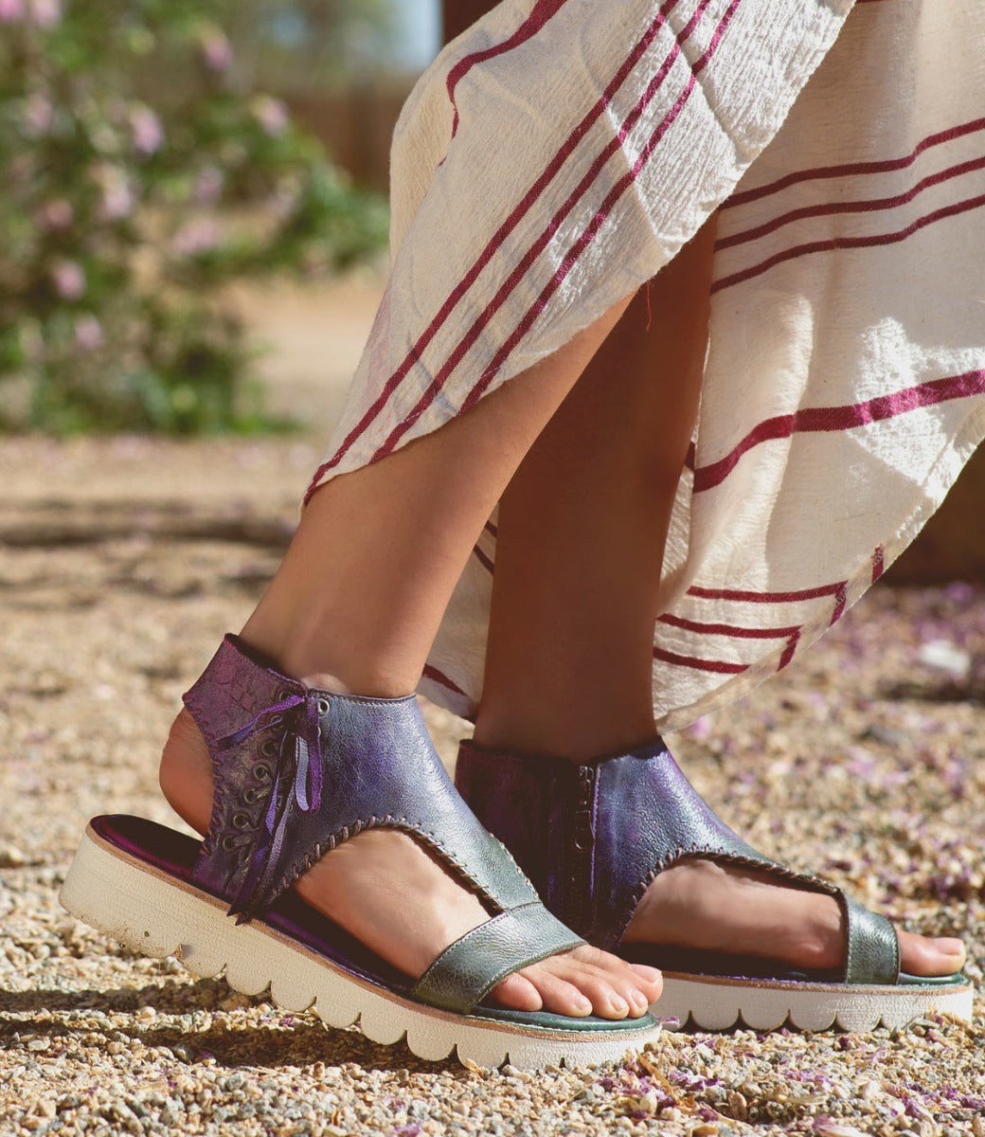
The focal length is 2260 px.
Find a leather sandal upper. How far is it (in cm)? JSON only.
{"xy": [630, 840], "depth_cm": 105.7}
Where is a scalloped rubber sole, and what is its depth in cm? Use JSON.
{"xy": [300, 971], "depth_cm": 97.4}
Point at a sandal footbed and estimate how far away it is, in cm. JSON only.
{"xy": [313, 923], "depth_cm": 98.0}
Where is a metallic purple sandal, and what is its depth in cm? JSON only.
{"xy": [284, 832], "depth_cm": 97.6}
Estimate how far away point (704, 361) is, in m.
1.105
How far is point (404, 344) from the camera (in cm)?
96.8
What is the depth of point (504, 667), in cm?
107.9
